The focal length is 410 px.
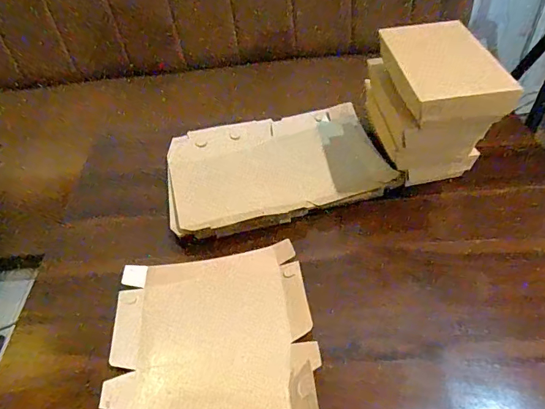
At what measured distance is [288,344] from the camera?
47.8cm

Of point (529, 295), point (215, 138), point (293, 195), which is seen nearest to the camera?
point (529, 295)

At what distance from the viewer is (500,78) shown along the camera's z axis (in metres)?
0.454

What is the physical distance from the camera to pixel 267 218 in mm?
588

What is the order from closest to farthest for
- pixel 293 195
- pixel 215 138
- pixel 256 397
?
pixel 256 397, pixel 293 195, pixel 215 138

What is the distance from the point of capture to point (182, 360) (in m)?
0.489

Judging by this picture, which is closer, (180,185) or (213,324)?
(213,324)

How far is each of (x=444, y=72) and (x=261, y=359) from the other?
1.288 feet

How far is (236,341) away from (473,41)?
470 mm

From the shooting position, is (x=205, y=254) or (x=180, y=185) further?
(x=180, y=185)

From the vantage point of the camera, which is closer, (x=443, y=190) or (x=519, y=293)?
(x=519, y=293)

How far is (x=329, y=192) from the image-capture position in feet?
2.061

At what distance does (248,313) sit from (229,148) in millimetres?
309

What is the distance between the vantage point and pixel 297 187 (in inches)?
25.44

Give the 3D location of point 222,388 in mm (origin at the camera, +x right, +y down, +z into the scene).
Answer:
(-56, 208, 469)

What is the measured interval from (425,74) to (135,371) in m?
0.477

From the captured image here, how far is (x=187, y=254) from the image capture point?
1.884 ft

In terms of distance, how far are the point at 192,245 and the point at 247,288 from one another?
0.100 metres

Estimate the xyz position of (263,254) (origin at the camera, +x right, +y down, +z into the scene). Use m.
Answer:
(-0.012, 0.068, 0.563)

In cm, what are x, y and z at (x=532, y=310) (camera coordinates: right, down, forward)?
(30.9, 12.5, 49.2)

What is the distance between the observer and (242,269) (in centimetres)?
56.0

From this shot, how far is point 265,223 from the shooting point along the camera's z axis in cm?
58.6

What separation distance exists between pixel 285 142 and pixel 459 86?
325 millimetres
